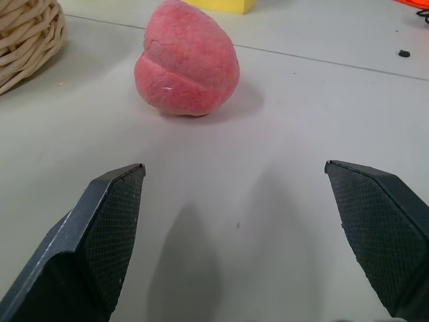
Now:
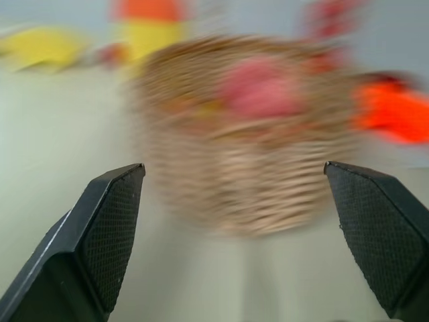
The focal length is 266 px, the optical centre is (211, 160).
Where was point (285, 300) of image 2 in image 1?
hidden
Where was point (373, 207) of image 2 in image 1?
on the gripper
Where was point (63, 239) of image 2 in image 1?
on the gripper
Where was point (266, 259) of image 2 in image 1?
hidden
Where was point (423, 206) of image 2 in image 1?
on the gripper
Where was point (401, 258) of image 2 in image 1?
on the gripper
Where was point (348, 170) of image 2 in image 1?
on the gripper
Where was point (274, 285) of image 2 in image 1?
hidden
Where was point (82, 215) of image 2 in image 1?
on the gripper
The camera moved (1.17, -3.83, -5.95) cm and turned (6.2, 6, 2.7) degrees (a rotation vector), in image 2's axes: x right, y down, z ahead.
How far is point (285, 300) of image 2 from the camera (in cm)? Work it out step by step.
In image 1: hidden, so can't triangulate
Estimated depth ≈ 16.4 cm
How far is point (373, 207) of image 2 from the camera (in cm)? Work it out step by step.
In image 1: it moves with the camera, so can't triangulate
Estimated depth ≈ 7.3 cm
